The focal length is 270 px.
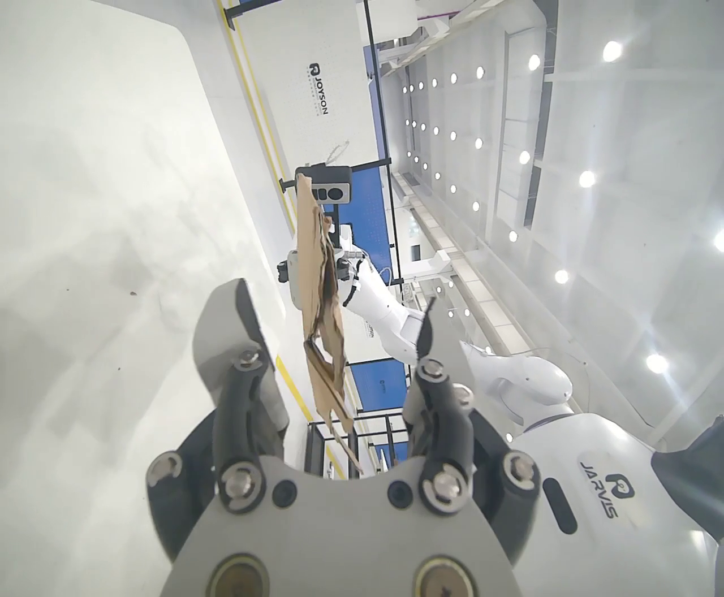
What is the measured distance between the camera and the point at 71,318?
193 millimetres

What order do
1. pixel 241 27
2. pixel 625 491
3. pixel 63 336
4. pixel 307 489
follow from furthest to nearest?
1. pixel 241 27
2. pixel 625 491
3. pixel 63 336
4. pixel 307 489

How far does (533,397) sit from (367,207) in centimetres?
271.0

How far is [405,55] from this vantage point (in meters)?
5.752

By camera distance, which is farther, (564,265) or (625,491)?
(564,265)

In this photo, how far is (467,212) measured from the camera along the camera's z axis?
6.446 meters

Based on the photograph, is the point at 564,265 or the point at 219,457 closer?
the point at 219,457

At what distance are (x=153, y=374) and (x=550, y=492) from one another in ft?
1.705

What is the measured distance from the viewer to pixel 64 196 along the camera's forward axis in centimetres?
20.2

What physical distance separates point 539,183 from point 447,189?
274.9 cm

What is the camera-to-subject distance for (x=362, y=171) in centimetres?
270.3

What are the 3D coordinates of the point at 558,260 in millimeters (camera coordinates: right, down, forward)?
(3598, -731, 4439)

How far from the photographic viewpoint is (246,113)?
7.195 ft

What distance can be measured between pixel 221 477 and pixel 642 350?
527.7 centimetres

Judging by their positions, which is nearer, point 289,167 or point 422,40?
point 289,167

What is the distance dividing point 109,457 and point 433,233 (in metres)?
7.565

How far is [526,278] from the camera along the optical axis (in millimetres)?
5156

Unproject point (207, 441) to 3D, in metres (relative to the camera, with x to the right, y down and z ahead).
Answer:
(-0.040, 0.040, 0.076)

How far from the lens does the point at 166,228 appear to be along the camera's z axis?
31.8 cm

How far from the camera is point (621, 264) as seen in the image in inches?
137.51

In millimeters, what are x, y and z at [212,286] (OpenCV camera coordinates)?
(-196, -24, 395)

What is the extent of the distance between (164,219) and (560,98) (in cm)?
569.9

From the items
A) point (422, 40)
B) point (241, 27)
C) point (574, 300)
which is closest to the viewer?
point (241, 27)
